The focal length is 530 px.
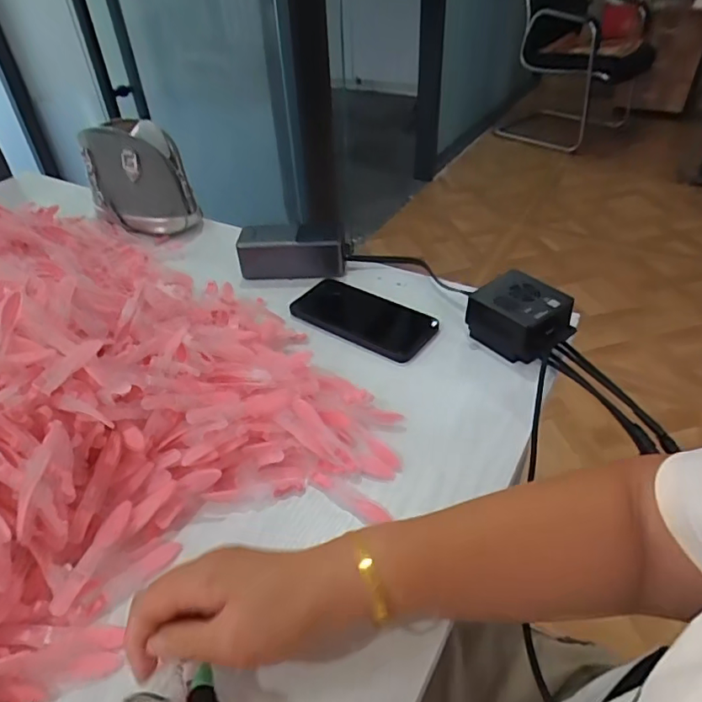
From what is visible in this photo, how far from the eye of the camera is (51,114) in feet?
7.46

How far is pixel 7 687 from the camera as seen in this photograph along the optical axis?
0.31 metres

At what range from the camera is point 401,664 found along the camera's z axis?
1.042 feet

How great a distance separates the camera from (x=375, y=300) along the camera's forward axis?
2.012ft

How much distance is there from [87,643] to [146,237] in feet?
1.84

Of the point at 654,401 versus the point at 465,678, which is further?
the point at 654,401

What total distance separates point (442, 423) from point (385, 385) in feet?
0.22

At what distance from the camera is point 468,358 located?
536 millimetres

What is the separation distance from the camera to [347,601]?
0.29 metres

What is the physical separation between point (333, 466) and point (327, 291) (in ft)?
0.87

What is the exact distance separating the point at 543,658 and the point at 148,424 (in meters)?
0.37

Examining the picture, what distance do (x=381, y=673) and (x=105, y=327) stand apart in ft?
1.24

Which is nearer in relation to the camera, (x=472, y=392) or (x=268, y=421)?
(x=268, y=421)

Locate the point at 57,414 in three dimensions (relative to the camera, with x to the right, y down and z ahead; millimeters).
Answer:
(-214, 46, 385)

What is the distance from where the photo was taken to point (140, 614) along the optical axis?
29.2 centimetres

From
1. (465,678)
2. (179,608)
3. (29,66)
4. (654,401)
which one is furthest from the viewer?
(29,66)

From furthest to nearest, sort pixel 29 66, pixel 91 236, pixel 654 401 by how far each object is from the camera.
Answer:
pixel 29 66 → pixel 654 401 → pixel 91 236

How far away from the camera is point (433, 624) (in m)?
0.33

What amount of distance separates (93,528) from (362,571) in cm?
20.4

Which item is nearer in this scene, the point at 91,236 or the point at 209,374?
the point at 209,374

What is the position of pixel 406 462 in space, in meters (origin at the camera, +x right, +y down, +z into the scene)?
(0.046, 0.091, 0.431)

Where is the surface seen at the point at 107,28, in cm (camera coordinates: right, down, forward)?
(-76.3, -101.0, 165.3)

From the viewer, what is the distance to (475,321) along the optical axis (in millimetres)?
543
